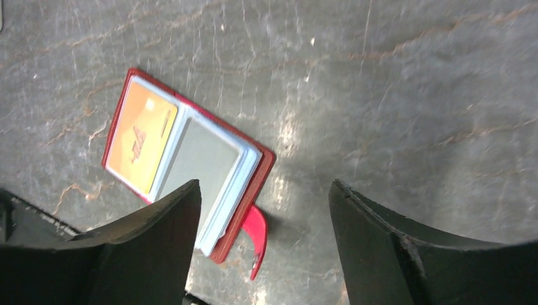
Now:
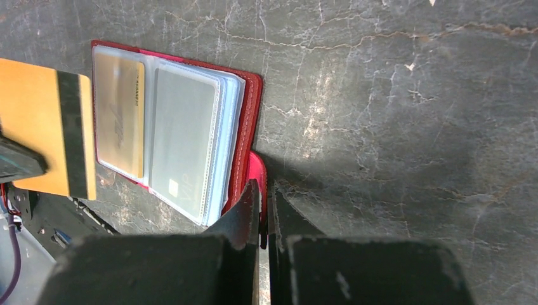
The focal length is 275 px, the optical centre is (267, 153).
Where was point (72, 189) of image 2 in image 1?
moved
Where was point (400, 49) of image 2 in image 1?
[299, 70]
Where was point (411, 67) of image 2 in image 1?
[307, 80]
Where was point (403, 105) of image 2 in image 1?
[305, 102]
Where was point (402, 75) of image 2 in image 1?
[302, 85]
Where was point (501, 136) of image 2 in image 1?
[358, 114]
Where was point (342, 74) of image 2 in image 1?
[269, 87]
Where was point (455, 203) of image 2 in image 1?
[342, 160]
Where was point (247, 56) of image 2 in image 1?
[208, 82]
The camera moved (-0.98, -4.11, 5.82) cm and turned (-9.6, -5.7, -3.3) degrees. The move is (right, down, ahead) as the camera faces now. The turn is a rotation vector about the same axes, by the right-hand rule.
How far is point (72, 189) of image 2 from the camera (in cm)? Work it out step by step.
Match in image 1: it moved, so can't triangulate
Estimated depth ≈ 18.2 cm
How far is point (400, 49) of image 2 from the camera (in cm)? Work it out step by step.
Match in image 1: (299, 70)
Lens distortion: small
With the camera's turn undone = (299, 70) rotated by (9.6, 5.7, 3.3) degrees = (337, 17)
Disparity in x = 337 - 400 = -63 px
Pixels from centre = 337 - 267 = 70 px
Depth = (focal length · move right - pixels from centre · move ahead) / disparity = (275 · (-0.98) - 70 · 5.82) / (-63) = (-269.5 - 407.4) / (-63) = -676.9 / (-63) = 10.7 cm
